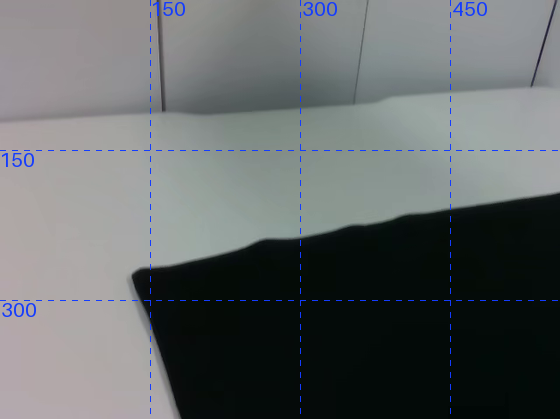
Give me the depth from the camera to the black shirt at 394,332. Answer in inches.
15.8 inches
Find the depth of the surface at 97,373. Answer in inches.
13.9 inches
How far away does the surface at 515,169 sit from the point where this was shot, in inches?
27.2 inches
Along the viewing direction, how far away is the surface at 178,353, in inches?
14.5 inches
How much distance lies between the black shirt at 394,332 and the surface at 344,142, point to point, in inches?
15.2 inches
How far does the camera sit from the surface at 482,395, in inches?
13.9 inches
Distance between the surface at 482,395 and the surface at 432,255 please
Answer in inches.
6.5 inches
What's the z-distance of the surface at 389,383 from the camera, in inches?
14.0 inches
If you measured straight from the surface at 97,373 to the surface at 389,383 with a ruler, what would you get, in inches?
7.6 inches
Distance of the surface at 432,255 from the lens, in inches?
19.6 inches
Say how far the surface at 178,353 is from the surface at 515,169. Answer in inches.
20.4 inches
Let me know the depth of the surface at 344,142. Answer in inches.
29.1 inches
